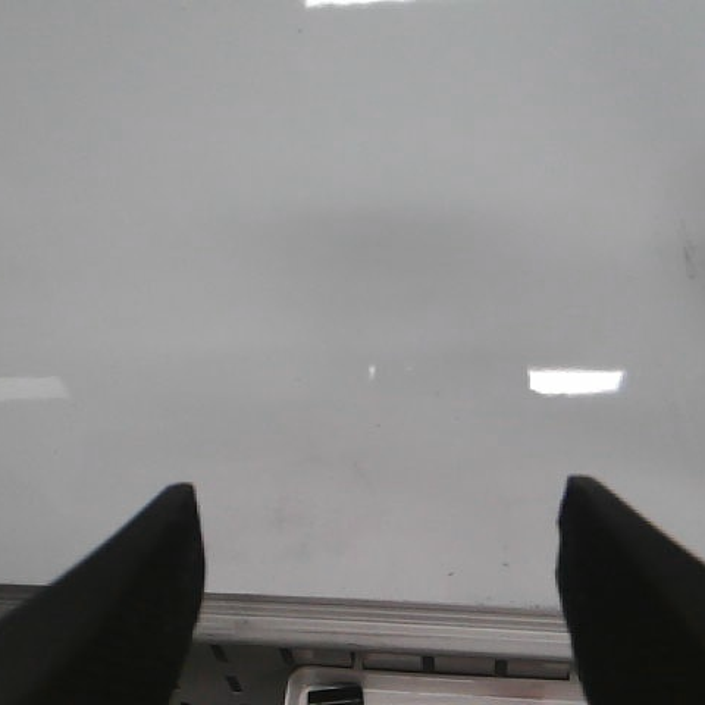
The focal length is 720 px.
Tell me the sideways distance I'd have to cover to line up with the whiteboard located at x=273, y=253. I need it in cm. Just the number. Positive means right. -4.3
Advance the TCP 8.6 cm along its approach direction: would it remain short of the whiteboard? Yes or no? Yes
